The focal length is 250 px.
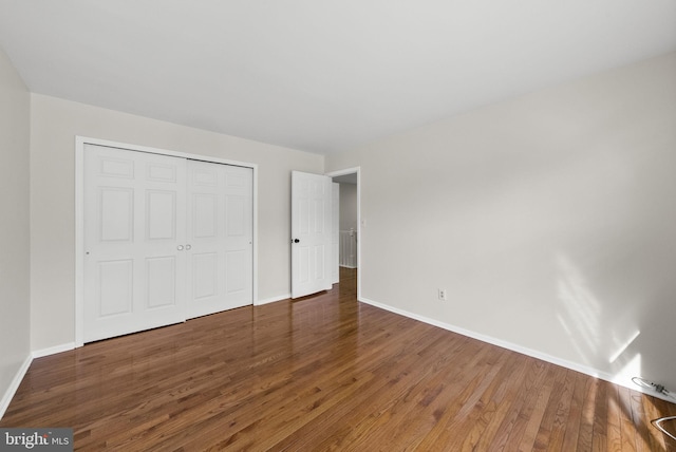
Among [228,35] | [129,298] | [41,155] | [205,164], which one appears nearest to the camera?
[228,35]

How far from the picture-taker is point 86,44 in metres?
1.72

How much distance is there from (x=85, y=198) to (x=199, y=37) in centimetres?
213

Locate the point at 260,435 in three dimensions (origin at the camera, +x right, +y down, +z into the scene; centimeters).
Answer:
(-46, 123, 149)

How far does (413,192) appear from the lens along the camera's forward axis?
3.30 metres

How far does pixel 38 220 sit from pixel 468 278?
427cm

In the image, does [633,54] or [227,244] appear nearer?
[633,54]

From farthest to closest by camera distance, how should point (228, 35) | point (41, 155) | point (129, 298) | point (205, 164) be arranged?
point (205, 164) → point (129, 298) → point (41, 155) → point (228, 35)

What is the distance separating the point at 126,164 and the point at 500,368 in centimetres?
423

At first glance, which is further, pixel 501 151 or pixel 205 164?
pixel 205 164

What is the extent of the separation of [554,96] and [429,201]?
1.45 m

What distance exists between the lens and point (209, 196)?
343cm

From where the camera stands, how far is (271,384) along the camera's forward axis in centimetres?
195

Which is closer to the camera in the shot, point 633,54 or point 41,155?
point 633,54

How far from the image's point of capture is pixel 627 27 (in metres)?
1.58

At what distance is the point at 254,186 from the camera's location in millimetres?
3779

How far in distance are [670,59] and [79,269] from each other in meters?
5.23

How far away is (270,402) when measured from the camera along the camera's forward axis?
1760mm

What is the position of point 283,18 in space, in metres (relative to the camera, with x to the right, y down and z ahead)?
(-0.32, -1.22, 1.50)

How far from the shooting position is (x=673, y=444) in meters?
1.44

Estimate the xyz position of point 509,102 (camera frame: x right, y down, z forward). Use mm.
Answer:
(1684, -1207, 2496)

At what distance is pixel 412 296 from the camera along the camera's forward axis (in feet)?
10.9

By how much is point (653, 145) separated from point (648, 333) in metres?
1.37
